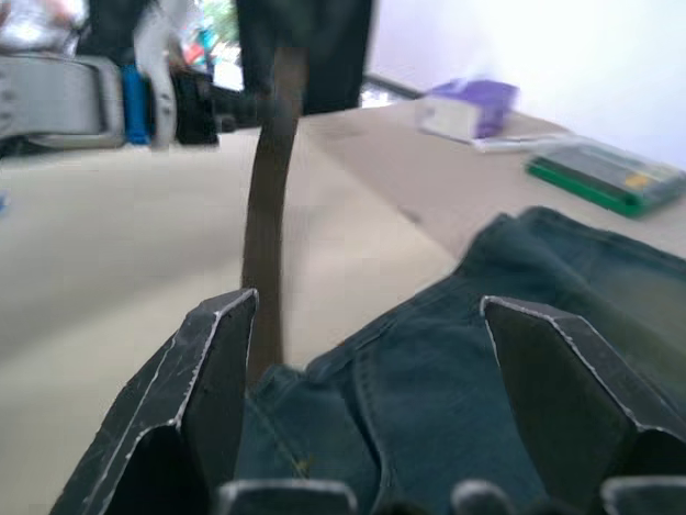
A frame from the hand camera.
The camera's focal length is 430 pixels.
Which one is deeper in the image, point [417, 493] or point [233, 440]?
Point [417, 493]

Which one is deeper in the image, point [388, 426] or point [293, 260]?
Point [293, 260]

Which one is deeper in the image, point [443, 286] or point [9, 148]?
Point [443, 286]

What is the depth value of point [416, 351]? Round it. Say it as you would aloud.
Eleven inches

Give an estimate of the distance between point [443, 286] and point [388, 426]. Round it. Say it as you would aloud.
Five inches

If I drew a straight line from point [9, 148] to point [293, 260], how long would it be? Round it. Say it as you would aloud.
Eight inches

